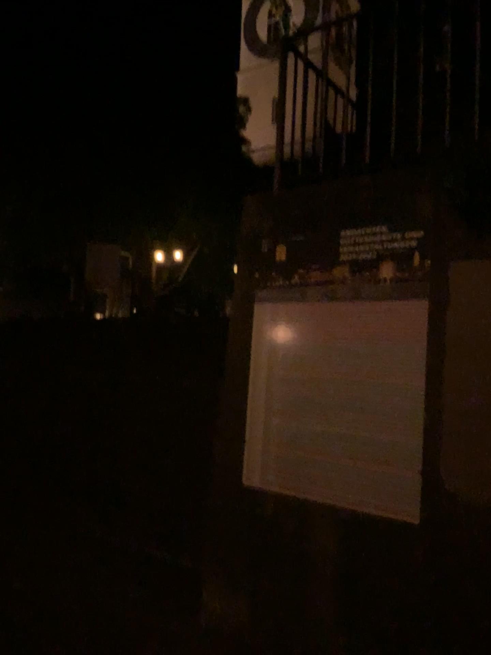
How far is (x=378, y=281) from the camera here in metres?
2.46

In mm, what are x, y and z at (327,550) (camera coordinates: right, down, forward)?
(373, 1035, 2480)

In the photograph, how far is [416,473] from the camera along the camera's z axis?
7.48ft

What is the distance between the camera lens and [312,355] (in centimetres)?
263

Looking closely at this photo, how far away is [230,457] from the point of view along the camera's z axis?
9.48ft

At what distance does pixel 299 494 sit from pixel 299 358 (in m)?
0.64

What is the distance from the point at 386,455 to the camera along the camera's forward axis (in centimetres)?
237

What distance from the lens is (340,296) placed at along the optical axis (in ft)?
8.42

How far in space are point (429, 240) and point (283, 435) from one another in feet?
3.72

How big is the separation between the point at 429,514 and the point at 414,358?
2.08 feet

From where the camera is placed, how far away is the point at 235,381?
114 inches

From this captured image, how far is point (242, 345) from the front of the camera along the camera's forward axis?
9.50 ft

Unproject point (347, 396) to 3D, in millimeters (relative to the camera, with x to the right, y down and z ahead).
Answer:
(469, 346, 2500)

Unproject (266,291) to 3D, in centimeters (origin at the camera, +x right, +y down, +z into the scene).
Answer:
(11, -15, 283)

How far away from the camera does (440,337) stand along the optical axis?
2.27 meters
